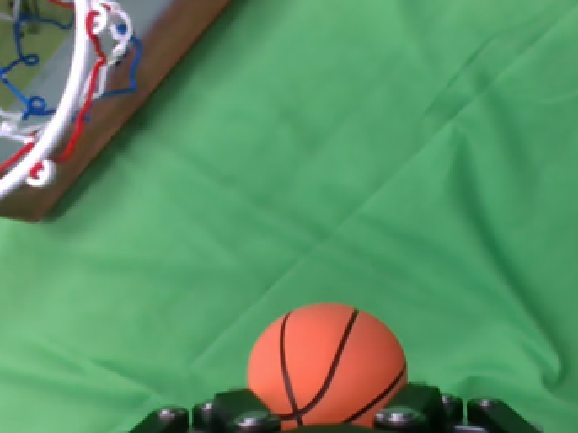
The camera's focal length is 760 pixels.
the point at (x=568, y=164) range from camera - 18.7 in
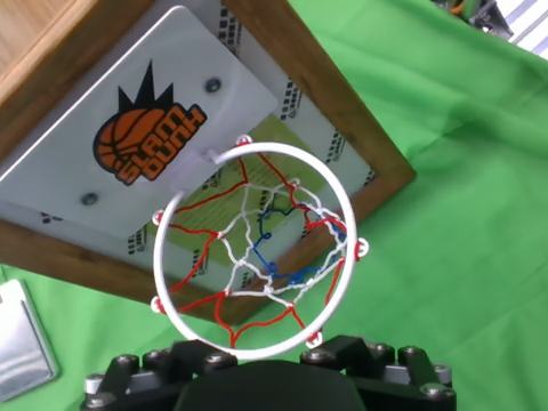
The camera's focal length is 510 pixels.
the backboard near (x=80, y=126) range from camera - 12.0 in
